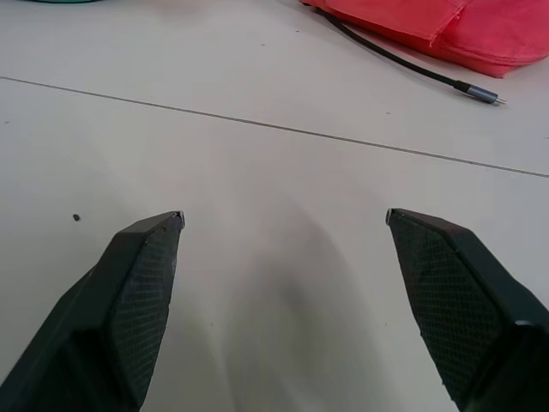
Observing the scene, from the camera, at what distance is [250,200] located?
14.8 centimetres

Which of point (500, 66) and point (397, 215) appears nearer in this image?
point (397, 215)

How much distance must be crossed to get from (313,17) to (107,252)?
1.169 feet

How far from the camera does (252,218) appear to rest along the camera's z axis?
0.140 metres

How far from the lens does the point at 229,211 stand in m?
0.142

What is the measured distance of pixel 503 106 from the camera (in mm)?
231

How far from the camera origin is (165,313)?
8.4cm

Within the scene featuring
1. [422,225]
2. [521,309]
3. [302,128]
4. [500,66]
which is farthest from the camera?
[500,66]

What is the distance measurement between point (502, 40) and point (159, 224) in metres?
0.312

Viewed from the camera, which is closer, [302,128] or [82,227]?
[82,227]

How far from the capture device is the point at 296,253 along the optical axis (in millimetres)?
128

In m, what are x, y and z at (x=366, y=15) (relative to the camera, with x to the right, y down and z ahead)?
(0.087, -0.170, 0.303)

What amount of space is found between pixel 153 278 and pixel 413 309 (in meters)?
0.064

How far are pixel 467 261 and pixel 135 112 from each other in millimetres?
186

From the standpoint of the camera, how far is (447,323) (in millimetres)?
70

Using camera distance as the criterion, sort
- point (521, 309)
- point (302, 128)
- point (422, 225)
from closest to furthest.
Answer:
1. point (521, 309)
2. point (422, 225)
3. point (302, 128)

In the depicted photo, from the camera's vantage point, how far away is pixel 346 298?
11.5cm

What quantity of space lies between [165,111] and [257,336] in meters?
0.146

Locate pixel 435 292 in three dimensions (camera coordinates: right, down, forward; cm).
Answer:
(3.6, 1.9, 7.4)

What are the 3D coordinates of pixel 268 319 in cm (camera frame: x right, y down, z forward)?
(-0.1, 3.7, 10.9)

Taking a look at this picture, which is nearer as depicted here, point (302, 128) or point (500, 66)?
point (302, 128)

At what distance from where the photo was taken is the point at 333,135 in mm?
191

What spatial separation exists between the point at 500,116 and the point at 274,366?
22.0cm
